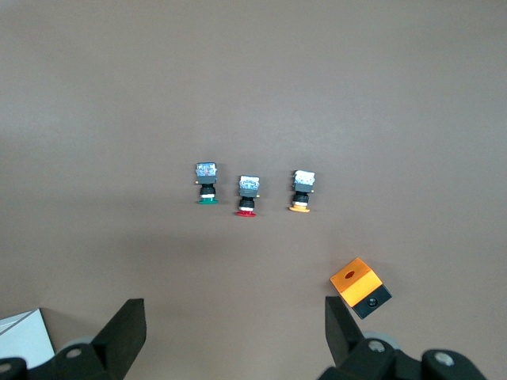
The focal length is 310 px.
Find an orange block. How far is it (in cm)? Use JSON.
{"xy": [356, 280], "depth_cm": 54.5}
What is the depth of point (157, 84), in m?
0.58
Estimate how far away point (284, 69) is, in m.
0.57
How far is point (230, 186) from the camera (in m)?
0.60
